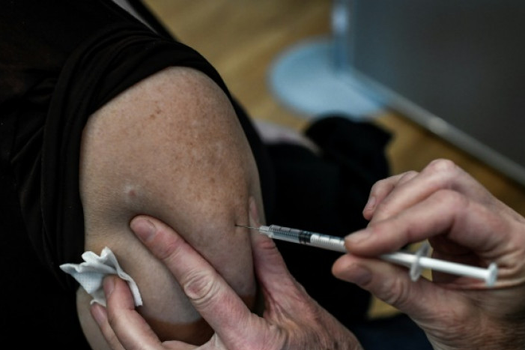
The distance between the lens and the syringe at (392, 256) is 58.9 centimeters.
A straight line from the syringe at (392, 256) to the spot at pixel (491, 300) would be 6.8 centimeters long.
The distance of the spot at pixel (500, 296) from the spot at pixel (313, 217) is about 25.2 centimeters.
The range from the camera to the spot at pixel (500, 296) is 60.1 centimeters.
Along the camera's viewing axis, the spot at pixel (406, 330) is 80.4 centimeters out.
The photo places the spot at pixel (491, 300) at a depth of 60.6 centimeters.
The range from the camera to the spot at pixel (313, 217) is 83.1 centimeters.
